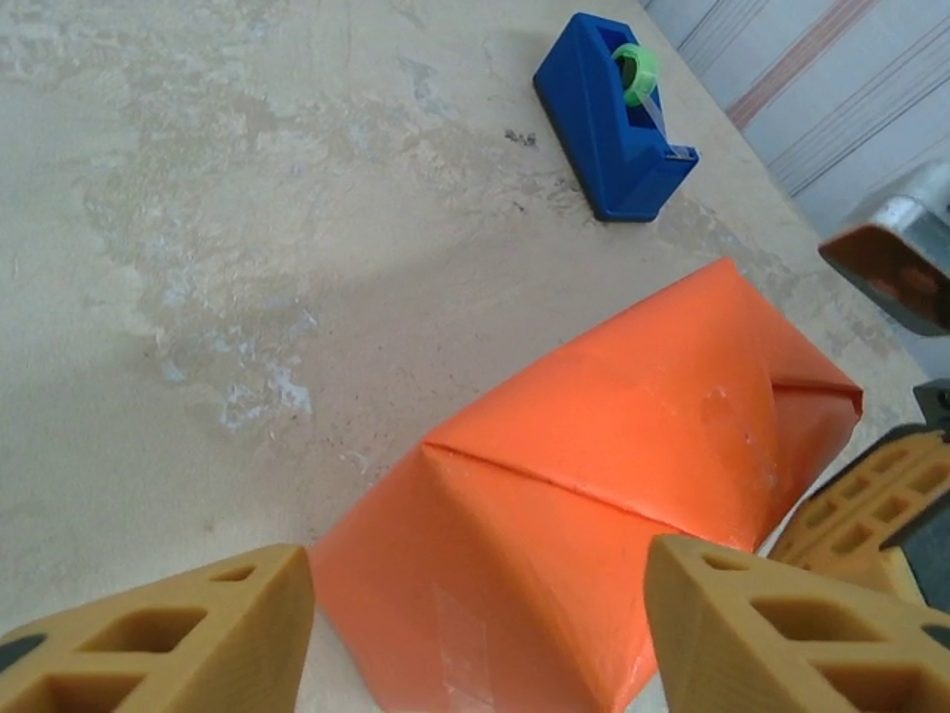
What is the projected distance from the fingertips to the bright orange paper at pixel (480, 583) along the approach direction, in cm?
2.7
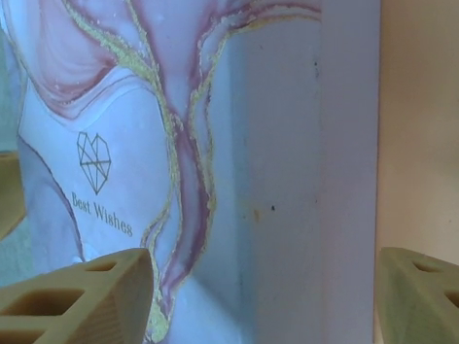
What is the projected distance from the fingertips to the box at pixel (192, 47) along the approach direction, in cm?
1.6
